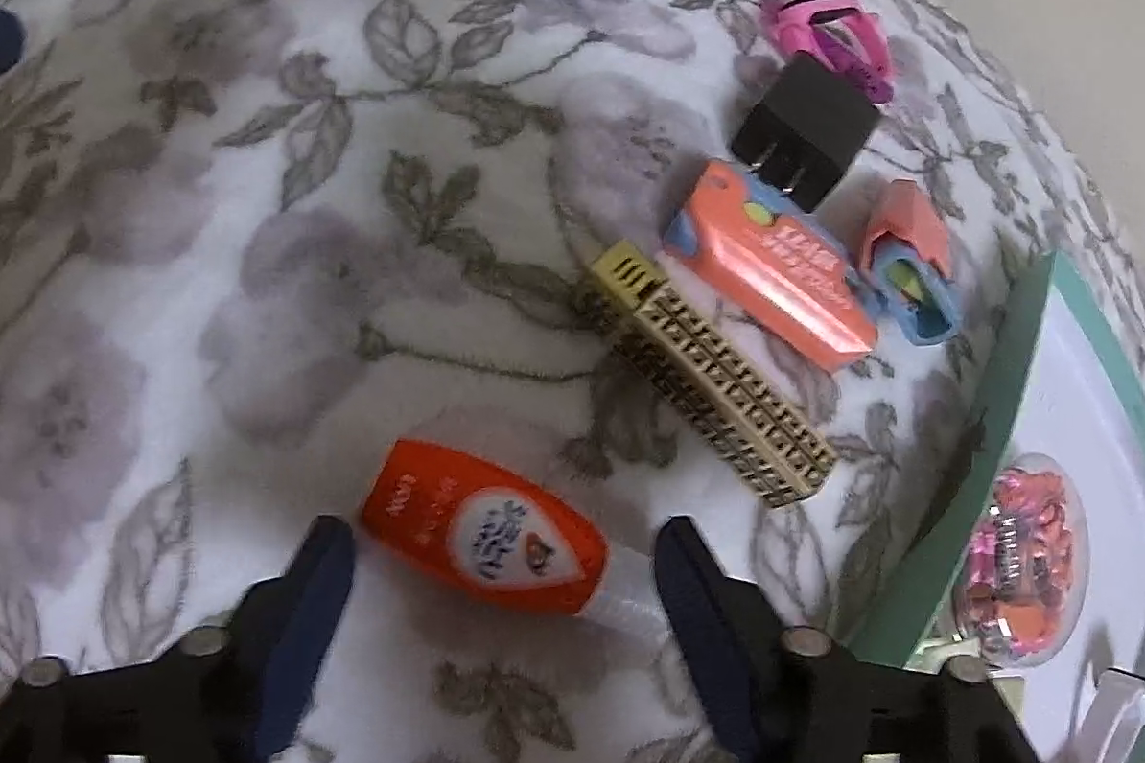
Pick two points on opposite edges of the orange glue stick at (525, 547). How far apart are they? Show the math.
True size ≈ 2.6 cm
Edge pixels: (498, 604), (551, 495)
Size in pixels = √((551 − 498)² + (604 − 495)²) = 121 px
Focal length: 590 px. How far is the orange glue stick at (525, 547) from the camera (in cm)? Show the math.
Depth = focal length × true size ÷ size in pixels = 590 × 2.6 ÷ 121 = 12.7 cm
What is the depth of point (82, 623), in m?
0.11
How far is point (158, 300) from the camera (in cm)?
14.4
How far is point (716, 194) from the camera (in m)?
0.15
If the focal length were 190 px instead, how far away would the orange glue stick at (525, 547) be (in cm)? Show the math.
Depth = focal length × true size ÷ size in pixels = 190 × 2.6 ÷ 121 = 4.1 cm
